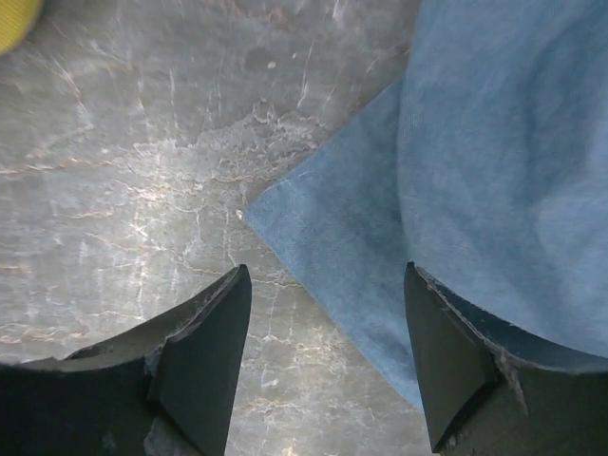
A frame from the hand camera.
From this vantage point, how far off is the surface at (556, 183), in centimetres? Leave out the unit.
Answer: 17.7
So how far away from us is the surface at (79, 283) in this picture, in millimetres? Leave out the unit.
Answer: 219
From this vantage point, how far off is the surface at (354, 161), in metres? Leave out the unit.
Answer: 0.201
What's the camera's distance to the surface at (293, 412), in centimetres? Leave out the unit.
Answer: 23.3
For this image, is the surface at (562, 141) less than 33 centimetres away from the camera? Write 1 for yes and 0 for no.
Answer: 1
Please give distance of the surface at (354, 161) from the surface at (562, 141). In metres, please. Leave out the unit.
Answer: 0.093
